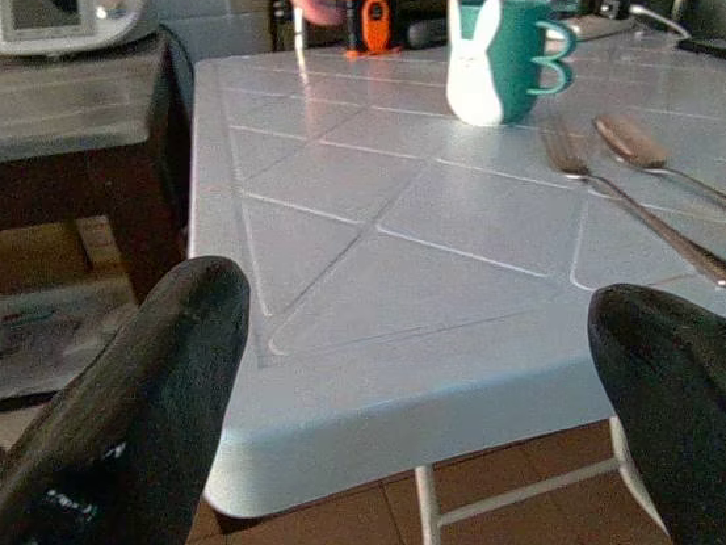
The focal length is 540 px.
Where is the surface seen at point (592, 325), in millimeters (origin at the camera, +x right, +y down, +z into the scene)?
(44, 10, 101)

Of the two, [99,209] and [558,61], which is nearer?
[558,61]

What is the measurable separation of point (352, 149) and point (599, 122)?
0.183 metres

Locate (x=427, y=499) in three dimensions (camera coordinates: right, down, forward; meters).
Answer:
(0.089, 0.311, 0.730)

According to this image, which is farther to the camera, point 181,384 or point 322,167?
point 322,167

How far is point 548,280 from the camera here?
0.245 m

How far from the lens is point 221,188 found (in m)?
0.358

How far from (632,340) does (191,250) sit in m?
0.245

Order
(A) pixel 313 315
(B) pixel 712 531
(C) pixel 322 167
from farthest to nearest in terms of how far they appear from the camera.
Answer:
(C) pixel 322 167 → (A) pixel 313 315 → (B) pixel 712 531

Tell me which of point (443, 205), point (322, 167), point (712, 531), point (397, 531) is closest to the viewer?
point (712, 531)

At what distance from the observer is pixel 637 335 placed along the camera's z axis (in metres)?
0.085

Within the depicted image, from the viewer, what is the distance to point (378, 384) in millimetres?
195

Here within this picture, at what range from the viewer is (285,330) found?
0.223 meters

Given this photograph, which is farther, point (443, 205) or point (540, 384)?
point (443, 205)

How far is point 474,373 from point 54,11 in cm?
86.6

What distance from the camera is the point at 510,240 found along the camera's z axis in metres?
0.277

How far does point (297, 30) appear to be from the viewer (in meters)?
0.806

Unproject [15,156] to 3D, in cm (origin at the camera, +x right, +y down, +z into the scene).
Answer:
(-31.8, -10.6, 49.2)

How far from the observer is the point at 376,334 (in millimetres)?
218

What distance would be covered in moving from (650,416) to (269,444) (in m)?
0.134

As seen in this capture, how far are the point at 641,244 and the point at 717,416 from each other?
9.00 inches

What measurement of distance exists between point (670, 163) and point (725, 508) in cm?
35.6

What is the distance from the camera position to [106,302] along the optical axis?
40.47 inches
